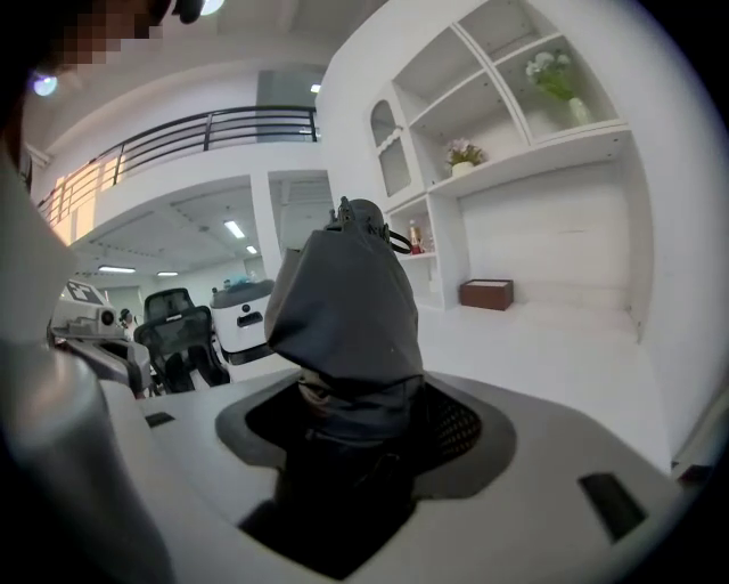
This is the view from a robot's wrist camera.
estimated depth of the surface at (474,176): 47.7 cm.
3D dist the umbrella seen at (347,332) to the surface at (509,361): 45.8 cm.
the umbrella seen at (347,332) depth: 7.5 cm.
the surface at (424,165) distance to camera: 62.0 cm.
